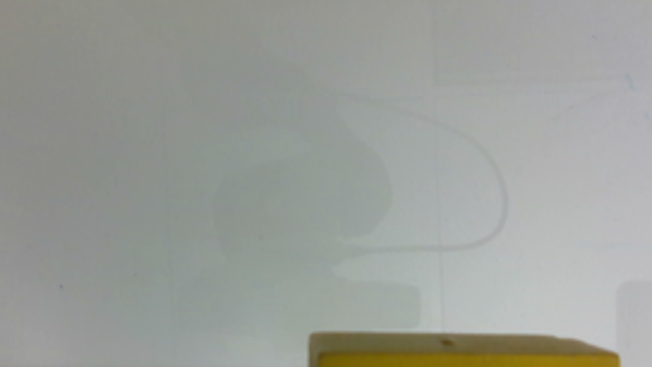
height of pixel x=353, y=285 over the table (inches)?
It's 0.0 inches up.
